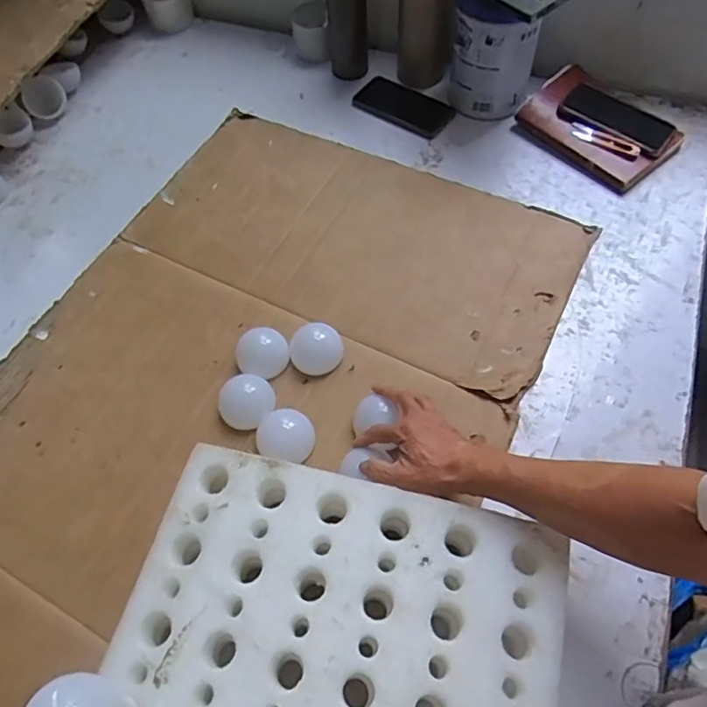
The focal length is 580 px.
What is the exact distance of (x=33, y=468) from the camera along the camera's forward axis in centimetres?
67.1

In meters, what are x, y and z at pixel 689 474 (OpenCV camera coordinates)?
(0.254, 0.092, 0.440)

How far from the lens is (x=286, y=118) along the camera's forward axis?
0.955 metres

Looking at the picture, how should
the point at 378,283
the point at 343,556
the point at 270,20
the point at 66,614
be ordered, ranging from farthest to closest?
the point at 270,20
the point at 378,283
the point at 66,614
the point at 343,556

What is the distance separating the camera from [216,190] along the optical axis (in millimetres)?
885

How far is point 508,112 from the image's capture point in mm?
923

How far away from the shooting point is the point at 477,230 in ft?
2.631

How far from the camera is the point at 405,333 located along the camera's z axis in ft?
2.383

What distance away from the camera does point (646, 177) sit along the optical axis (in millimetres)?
847

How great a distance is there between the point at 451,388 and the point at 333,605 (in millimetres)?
291

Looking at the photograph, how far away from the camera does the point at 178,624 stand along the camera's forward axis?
50.9 centimetres

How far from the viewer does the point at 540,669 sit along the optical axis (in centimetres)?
47.9

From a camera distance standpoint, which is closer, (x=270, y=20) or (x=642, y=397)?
(x=642, y=397)

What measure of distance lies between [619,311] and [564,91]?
0.382m

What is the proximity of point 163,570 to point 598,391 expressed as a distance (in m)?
0.516

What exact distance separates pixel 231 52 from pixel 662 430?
3.045 ft

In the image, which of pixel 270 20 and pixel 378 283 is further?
pixel 270 20

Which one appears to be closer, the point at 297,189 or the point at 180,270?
the point at 180,270

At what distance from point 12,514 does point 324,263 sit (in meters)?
0.476

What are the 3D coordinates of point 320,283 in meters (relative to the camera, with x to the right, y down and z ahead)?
(-0.044, -0.093, 0.772)

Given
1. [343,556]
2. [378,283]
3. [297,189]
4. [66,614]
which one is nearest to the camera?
[343,556]

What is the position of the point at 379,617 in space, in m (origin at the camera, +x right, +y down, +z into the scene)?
(0.022, 0.229, 0.504)

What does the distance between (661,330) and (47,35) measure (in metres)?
1.021
